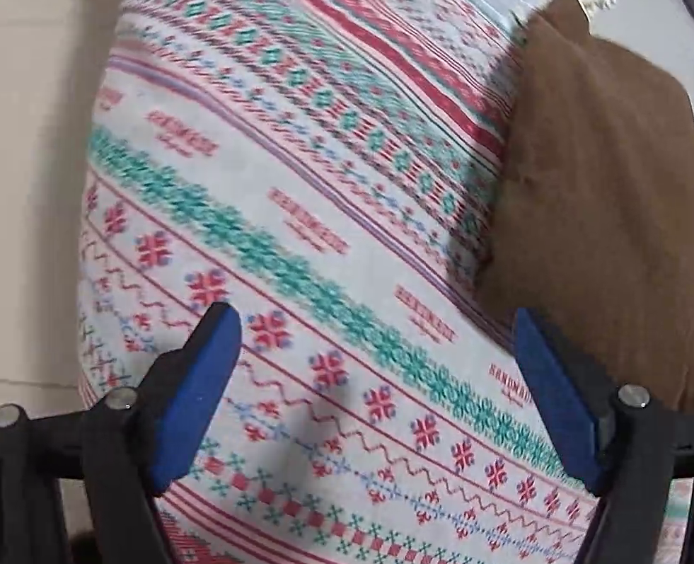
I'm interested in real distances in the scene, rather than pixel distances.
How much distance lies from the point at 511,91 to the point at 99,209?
0.941 ft

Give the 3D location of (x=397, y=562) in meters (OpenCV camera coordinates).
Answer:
(0.020, 0.125, 0.162)

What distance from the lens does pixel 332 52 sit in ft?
0.69

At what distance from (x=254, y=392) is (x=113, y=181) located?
0.353 ft

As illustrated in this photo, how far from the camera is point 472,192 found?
23.7cm

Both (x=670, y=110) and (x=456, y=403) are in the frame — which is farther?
(x=670, y=110)

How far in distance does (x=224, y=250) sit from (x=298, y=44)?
0.386ft

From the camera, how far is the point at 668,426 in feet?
0.20

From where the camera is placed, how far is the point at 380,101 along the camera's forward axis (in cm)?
21.8

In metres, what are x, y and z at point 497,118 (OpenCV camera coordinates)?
(0.102, -0.109, 0.266)

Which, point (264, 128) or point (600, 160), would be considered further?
point (600, 160)

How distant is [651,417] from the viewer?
2.57 inches

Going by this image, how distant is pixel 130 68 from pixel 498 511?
0.29 meters

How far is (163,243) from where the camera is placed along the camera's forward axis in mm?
161

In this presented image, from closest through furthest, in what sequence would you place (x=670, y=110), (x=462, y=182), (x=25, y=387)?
(x=462, y=182) → (x=670, y=110) → (x=25, y=387)

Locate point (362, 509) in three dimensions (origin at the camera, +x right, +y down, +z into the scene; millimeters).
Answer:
(5, 94, 161)

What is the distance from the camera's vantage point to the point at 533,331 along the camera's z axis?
0.10 meters

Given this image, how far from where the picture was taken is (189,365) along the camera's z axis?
0.295 ft

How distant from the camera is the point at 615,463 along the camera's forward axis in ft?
0.20

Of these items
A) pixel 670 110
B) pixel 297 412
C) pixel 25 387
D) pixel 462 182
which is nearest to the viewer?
pixel 297 412

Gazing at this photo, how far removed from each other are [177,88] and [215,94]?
1.9 cm

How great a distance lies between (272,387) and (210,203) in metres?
0.08

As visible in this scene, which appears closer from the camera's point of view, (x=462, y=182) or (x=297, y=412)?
(x=297, y=412)
